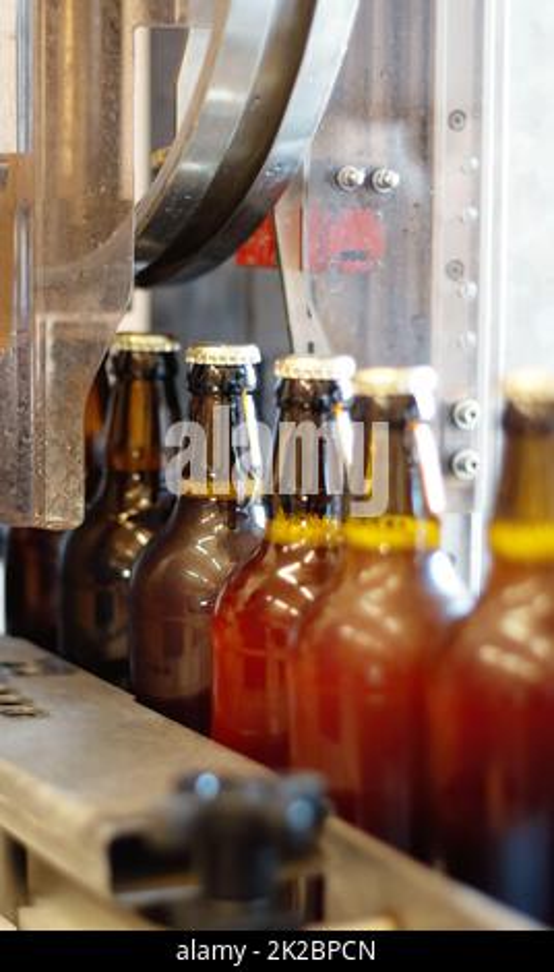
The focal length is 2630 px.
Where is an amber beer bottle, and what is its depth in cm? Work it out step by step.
Pixel: (381, 621)
Edges: (364, 828), (402, 369)
Apparent span = √((402 − 364)² + (828 − 369)²) = 461 px
Real span ≈ 18.1 cm
Depth = focal length × real span / apparent span = 2630 × 18.1 / 461 = 103.3 cm
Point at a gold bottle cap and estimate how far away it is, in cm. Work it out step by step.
Pixel: (395, 381)
Edges: (354, 383), (437, 379)
Apparent span = √((437 − 354)² + (383 − 379)²) = 83 px
Real span ≈ 3.2 cm
Depth = focal length × real span / apparent span = 2630 × 3.2 / 83 = 101.4 cm
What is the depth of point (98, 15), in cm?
130.1
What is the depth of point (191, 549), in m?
1.24
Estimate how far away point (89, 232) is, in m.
1.29
